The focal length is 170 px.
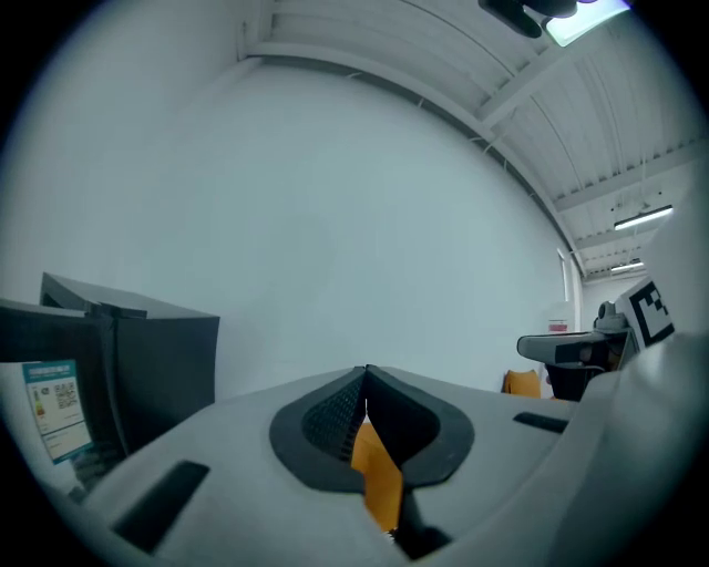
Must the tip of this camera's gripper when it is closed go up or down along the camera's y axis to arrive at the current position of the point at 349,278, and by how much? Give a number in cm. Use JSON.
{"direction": "up", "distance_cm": 7.2}

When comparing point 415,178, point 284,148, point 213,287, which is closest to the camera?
point 213,287

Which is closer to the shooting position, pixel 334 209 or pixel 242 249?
pixel 242 249

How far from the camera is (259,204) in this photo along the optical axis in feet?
1.583

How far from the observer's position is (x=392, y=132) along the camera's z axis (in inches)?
29.03

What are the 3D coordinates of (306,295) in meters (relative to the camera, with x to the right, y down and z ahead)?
(-0.161, 0.035, 0.502)

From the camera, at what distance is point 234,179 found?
458mm

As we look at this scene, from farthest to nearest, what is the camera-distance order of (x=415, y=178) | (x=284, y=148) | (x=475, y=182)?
(x=475, y=182) > (x=415, y=178) > (x=284, y=148)

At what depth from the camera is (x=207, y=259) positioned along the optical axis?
1.352 feet

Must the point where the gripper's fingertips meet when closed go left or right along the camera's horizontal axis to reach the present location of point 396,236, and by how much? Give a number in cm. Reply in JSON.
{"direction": "right", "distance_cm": 13.9}

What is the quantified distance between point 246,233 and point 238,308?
236mm

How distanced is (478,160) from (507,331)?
137.0cm

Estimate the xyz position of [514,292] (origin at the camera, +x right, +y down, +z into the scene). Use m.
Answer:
(1.082, 0.062, 0.913)

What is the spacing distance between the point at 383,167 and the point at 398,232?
0.327 m

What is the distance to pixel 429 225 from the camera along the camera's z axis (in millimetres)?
703

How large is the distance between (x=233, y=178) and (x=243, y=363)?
62.5 cm

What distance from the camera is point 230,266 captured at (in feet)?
1.431

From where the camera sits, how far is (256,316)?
0.446 metres

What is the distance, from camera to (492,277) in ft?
2.717

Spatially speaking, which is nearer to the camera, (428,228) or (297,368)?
(297,368)

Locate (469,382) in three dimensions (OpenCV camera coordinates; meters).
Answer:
(0.548, 0.491, 0.671)

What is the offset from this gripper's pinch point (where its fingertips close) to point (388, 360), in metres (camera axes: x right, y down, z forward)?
(0.097, 0.219, 0.450)

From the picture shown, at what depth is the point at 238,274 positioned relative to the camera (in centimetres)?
44.2

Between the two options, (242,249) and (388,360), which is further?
(388,360)

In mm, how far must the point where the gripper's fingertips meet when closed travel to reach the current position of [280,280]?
449

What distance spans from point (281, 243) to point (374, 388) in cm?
51.3

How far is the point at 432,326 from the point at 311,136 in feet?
3.147
